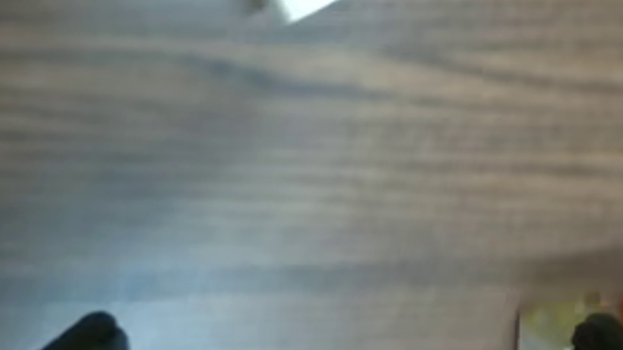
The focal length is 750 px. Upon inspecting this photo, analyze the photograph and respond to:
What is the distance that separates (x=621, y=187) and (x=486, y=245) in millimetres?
57

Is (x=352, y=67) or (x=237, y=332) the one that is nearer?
(x=352, y=67)

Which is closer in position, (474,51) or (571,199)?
(474,51)

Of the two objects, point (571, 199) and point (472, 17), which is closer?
point (472, 17)

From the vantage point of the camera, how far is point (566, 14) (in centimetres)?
24.1

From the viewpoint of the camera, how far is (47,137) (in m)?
0.211

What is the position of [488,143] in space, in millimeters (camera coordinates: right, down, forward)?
(60, -11, 250)

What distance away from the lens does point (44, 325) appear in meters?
0.231

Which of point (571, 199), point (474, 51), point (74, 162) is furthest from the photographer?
point (571, 199)

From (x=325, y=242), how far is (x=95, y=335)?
6.33 inches

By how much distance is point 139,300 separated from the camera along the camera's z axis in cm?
23.6

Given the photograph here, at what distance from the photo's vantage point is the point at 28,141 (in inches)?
8.27

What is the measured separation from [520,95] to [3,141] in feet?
0.526

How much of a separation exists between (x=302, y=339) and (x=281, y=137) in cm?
7.2

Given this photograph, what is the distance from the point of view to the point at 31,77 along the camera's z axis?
20.4 cm

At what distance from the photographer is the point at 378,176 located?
0.243 m

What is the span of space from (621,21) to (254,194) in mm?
137

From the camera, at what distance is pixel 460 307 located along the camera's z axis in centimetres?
27.1

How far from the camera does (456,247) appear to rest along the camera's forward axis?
0.261 metres

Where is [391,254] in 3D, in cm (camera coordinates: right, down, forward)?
(2.7, 2.6, 25.5)

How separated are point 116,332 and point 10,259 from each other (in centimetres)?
14.2

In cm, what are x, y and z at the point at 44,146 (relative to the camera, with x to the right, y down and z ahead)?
(-7.4, -0.8, 21.2)

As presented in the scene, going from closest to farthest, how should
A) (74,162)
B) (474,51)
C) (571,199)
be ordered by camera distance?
1. (74,162)
2. (474,51)
3. (571,199)
